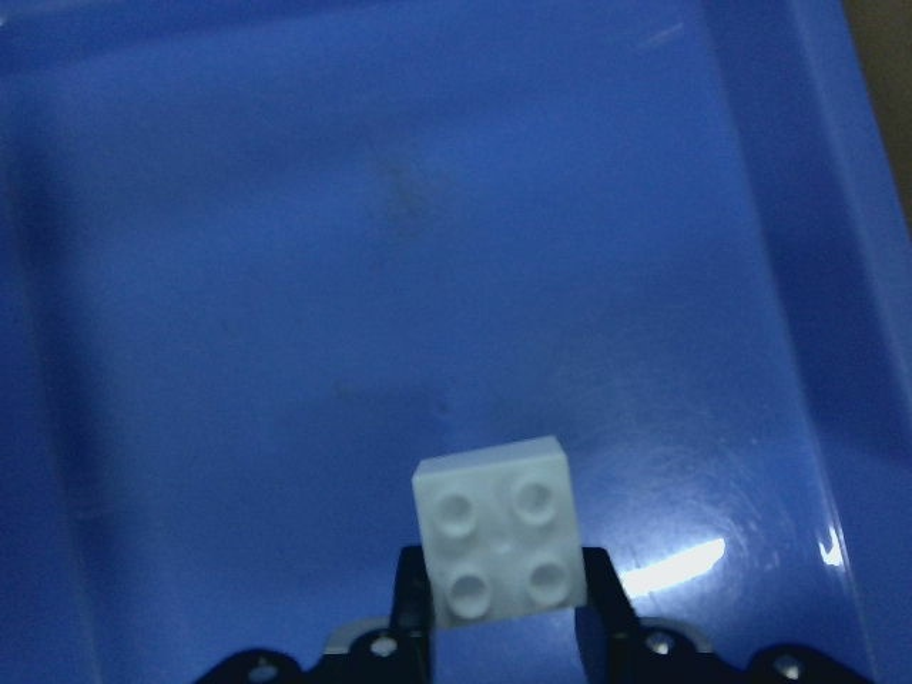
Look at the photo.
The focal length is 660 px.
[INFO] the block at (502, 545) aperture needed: 1.3 inches.
